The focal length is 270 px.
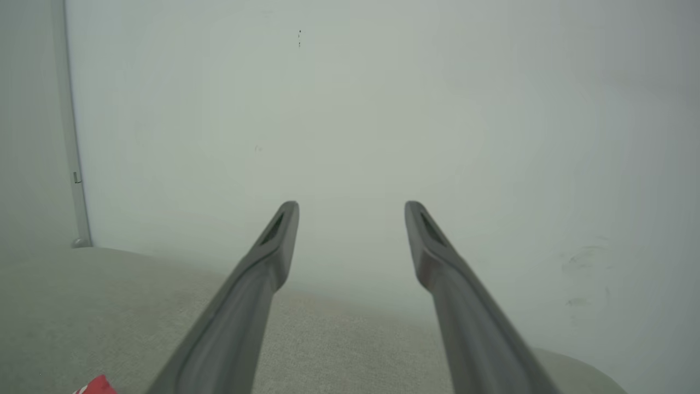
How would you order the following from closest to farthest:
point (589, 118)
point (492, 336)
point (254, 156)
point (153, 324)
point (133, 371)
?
1. point (492, 336)
2. point (133, 371)
3. point (153, 324)
4. point (589, 118)
5. point (254, 156)

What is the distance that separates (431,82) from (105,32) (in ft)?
3.01

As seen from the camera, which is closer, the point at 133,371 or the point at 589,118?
the point at 133,371

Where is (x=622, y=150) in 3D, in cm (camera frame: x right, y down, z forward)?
(50.1, -7.6, 46.6)

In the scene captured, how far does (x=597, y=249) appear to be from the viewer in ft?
1.66

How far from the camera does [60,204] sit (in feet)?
2.63

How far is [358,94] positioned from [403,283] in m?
0.44

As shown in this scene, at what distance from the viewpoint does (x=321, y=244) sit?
2.166 ft

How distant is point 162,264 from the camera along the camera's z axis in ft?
1.85

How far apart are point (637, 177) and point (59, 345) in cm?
94.3

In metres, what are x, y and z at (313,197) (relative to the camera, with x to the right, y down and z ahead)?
(-0.086, 0.012, 0.646)

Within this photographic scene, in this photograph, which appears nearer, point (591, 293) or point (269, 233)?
point (269, 233)

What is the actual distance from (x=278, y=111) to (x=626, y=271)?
0.81 m

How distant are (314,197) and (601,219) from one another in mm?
588

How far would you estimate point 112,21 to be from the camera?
2.359 feet

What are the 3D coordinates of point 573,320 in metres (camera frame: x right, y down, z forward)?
(0.472, 0.272, 0.538)

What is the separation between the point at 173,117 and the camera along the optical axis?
0.72 metres

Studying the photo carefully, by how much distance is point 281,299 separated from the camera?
0.48 m

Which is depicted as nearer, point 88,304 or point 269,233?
point 269,233

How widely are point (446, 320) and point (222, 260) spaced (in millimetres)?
796

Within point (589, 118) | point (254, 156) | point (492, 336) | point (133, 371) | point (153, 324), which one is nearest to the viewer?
point (492, 336)

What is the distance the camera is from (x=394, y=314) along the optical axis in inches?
25.19

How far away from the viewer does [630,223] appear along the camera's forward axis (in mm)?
482
